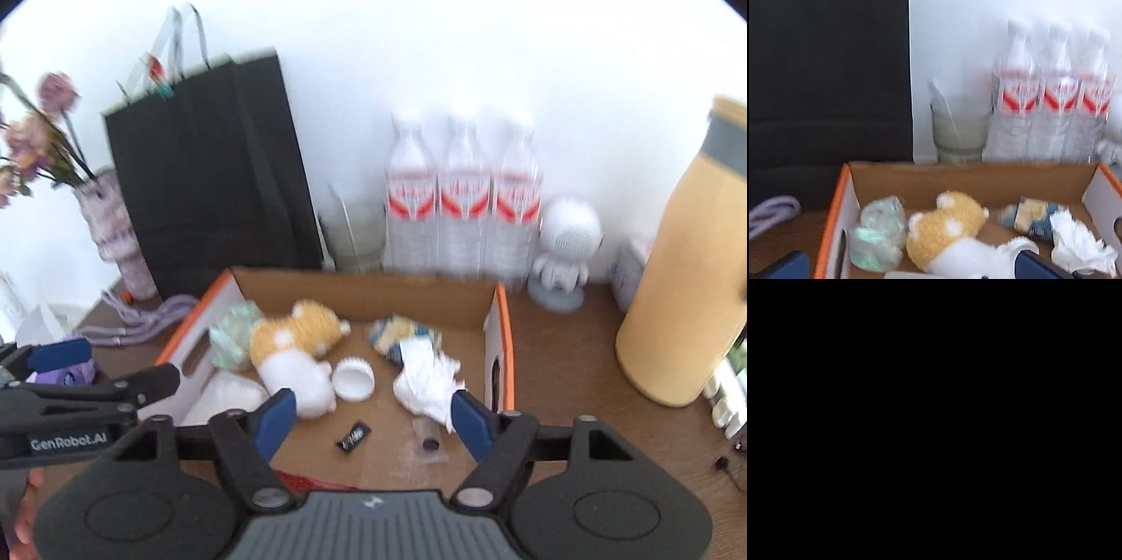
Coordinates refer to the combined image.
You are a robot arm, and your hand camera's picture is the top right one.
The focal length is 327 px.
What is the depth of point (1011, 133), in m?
0.434
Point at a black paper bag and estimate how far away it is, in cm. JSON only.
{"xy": [800, 56], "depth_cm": 31.2}
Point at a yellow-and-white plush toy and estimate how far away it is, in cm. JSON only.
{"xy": [949, 234], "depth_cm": 30.6}
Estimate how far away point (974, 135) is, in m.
0.430
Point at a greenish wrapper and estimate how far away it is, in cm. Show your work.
Location: (881, 230)
Edges: (877, 200), (877, 272)
Apparent size = 272 - 200 = 72 px
Physical size ≈ 7.3 cm
Depth = focal length · physical size / apparent size = 327 · 7.3 / 72 = 33.2 cm
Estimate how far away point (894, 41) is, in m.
0.302
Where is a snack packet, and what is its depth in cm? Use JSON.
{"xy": [1029, 217], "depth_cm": 36.7}
